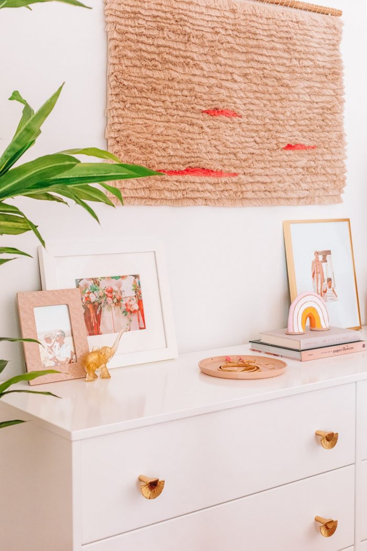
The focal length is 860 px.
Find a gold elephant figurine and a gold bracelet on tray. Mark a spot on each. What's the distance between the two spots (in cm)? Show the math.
Gold elephant figurine: pixel (100, 360), depth ≈ 217.8 cm
Gold bracelet on tray: pixel (239, 367), depth ≈ 226.6 cm
Offset across the image ≈ 35.9 cm
Depth offset = 226.6 − 217.8 = 8.8 cm
Straight-line distance = √(offset across the image² + depth offset²) = √(35.9² + 8.8²) = 37.0 cm
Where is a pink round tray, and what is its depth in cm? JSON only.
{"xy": [260, 362], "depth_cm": 232.7}
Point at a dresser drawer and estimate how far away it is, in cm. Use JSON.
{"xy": [211, 458], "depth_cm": 196.8}
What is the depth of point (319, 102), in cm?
278.3
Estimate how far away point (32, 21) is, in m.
2.275
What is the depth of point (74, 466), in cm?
180.3
